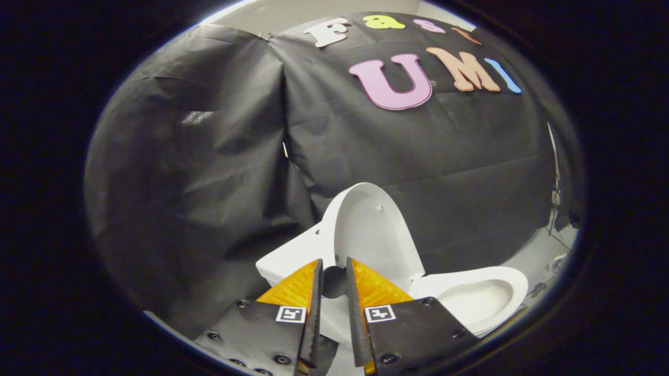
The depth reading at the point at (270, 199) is 51 centimetres.
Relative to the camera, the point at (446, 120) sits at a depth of 50 centimetres.
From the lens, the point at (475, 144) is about 48 centimetres away.
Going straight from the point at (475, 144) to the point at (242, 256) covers 89 centimetres.
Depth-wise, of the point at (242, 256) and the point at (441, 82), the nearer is the point at (242, 256).
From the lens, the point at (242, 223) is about 41 centimetres away.
